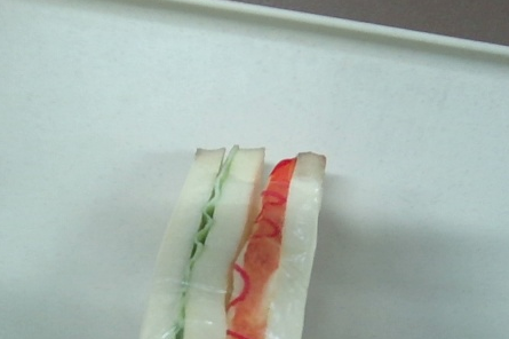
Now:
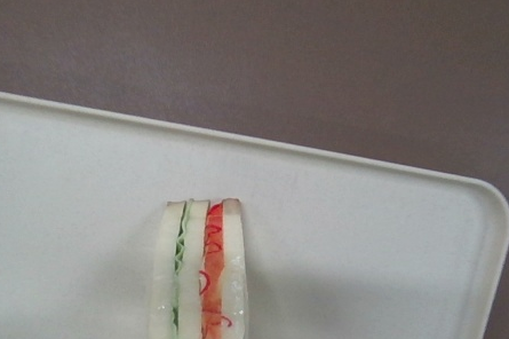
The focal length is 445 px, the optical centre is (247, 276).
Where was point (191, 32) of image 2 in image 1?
out of view
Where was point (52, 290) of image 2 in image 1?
[108, 251]
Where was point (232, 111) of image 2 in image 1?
out of view
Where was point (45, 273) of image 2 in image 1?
[99, 228]
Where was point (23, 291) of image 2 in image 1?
[73, 252]
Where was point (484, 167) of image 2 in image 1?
out of view
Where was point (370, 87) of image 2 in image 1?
out of view
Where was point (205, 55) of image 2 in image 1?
out of view
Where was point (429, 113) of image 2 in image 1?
out of view
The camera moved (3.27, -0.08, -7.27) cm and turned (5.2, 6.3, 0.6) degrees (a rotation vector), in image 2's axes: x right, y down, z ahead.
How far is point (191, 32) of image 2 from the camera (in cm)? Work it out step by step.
Match in image 1: out of view, so can't triangulate
Depth by eye ≈ 25.7 cm
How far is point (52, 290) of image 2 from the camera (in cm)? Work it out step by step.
Match in image 1: (108, 251)
Lens distortion: small
Corrected for the turn = (108, 251) rotated by (-5.2, -6.3, -0.6) degrees = (52, 293)
Shift in y = 293 − 290 = 3 px, too small to triangulate
Depth by eye ≈ 28.1 cm
